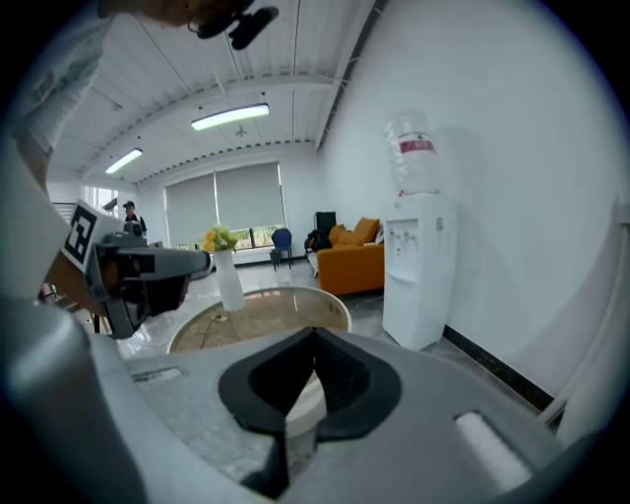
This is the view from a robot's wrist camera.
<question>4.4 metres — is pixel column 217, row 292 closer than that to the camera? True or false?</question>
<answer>true</answer>
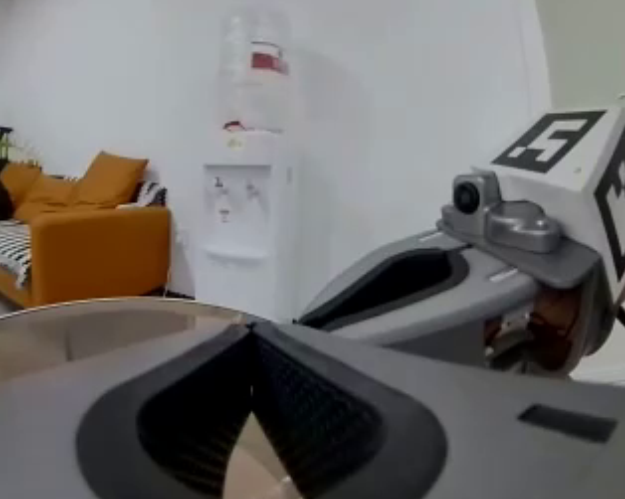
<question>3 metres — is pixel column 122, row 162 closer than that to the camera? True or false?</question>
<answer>true</answer>
